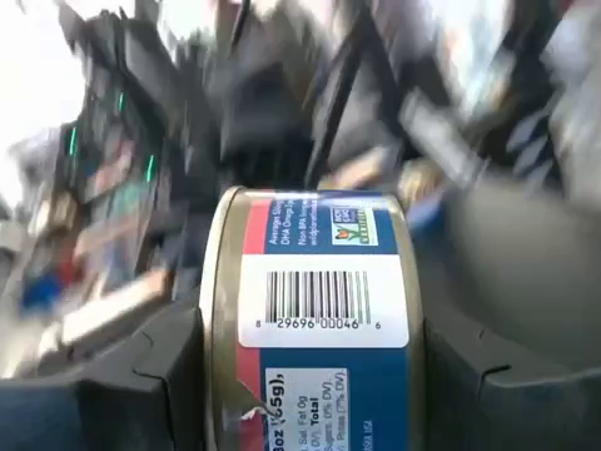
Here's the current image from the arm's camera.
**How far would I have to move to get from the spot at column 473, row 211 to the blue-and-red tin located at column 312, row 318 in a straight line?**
About 45.6cm.

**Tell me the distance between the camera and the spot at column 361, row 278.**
Looks like 8.8cm.

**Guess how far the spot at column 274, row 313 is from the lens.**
That's 8.2cm.

